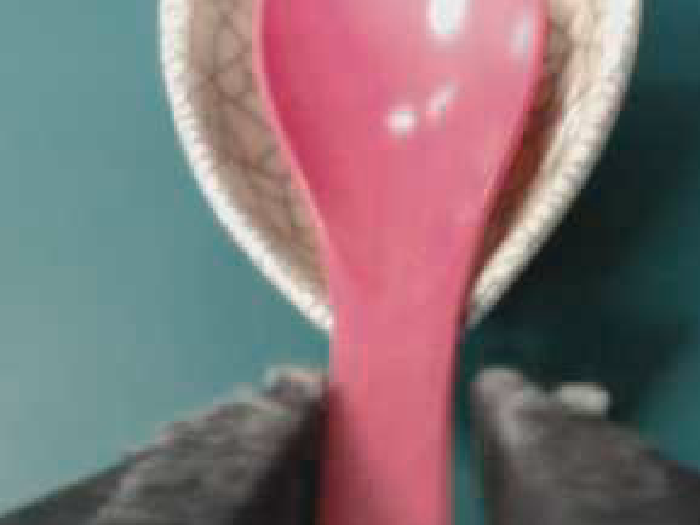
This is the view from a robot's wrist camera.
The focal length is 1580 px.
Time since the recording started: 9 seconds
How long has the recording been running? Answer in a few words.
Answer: 9 seconds
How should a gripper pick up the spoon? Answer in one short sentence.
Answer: Close gently on both sides of the handle and lift it slowly so the dish isn't knocked.
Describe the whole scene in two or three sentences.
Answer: A pink spoon lies over a cream-colored dish with a cracked-looking line pattern inside, on a teal surface. Two dark gripper fingers reach in from the bottom, one on each side of the spoon's handle.
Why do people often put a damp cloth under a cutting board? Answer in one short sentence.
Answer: It keeps the board from sliding while they cut.
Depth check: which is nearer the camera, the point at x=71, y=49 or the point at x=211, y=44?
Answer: The point at x=211, y=44, by the look of it.
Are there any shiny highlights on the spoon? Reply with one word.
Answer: Yes
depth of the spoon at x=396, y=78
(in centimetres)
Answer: 20.4 centimetres, roughly.
